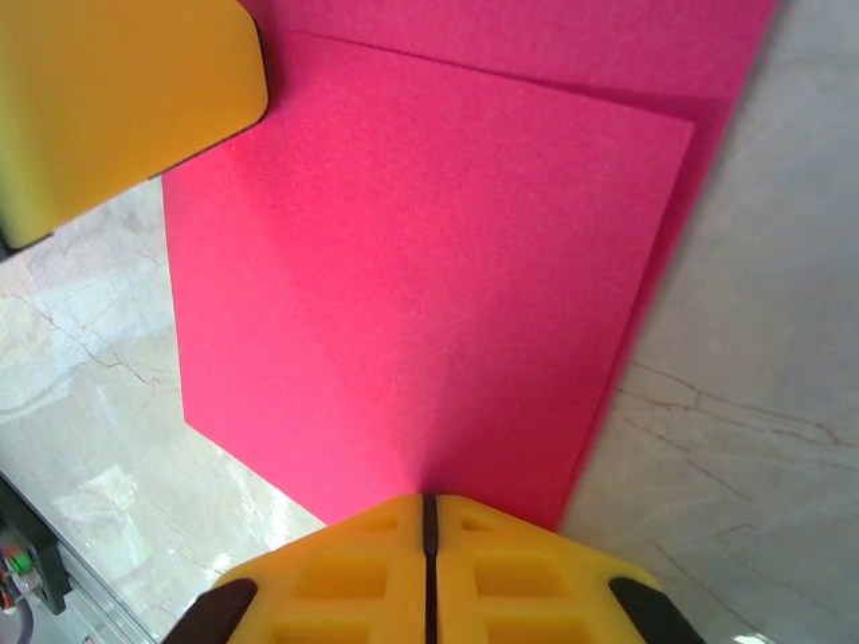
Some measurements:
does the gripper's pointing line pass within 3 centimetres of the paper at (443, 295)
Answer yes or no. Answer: No.
